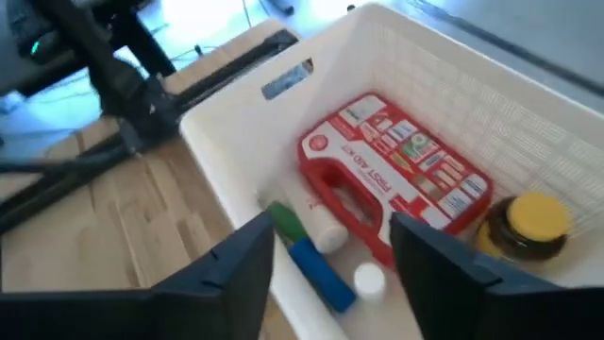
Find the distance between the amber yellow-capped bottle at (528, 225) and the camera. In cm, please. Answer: Roughly 28.2 centimeters from the viewpoint.
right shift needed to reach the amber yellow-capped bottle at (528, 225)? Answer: yes
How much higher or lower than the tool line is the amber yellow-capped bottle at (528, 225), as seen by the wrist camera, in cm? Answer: Target offset 9.1 centimeters down.
